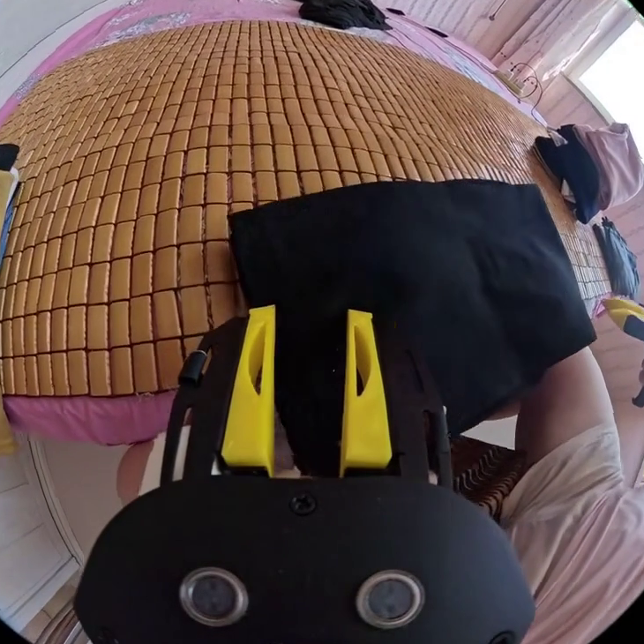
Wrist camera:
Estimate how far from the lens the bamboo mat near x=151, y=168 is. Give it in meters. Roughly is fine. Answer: The distance between the lens and the bamboo mat near x=151, y=168 is 0.19 m.
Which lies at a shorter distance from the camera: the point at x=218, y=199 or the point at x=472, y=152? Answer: Of the point at x=218, y=199 and the point at x=472, y=152, the lower depth value goes to the point at x=218, y=199.
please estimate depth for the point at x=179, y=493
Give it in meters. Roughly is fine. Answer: The point at x=179, y=493 appears at a camera distance of 0.05 m.
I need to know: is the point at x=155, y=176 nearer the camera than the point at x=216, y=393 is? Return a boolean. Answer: False
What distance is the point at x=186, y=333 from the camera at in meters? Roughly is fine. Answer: Relative to the camera, the point at x=186, y=333 sits at a depth of 0.17 m.
